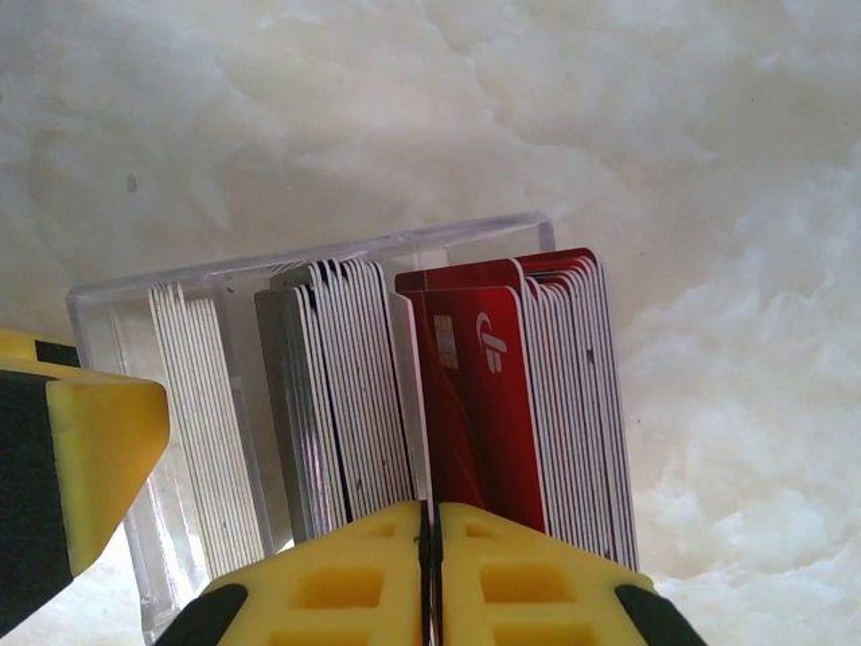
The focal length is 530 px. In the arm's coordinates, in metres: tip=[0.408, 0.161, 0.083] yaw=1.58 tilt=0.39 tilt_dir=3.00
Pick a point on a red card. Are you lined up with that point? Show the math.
Red card: at (471, 390)
Spot straight below the gripper: (429, 499)
Offset right in the picture ≈ 0.007 m
Offset up in the picture ≈ 0.024 m
Picture right, in the arm's axes = (cos(yaw), sin(yaw)) = (cos(1.58), sin(1.58)) = (-0.009, 1.000)
Picture up, in the arm's axes = (-sin(yaw), cos(yaw)) = (-1.000, -0.009)
Move = offset right * picture right + offset up * picture up = 0.007 * (-0.009, 1.000) + 0.024 * (-1.000, -0.009) = (-0.024, 0.007) m
New position = tip + move = (0.408, 0.161) + (-0.024, 0.007) = (0.384, 0.168) m
Length of the move = sqrt((-0.024)^2 + 0.007^2) = 0.025 m
Lined up (within 0.02 m)? 0.025 >= 0.02, so no
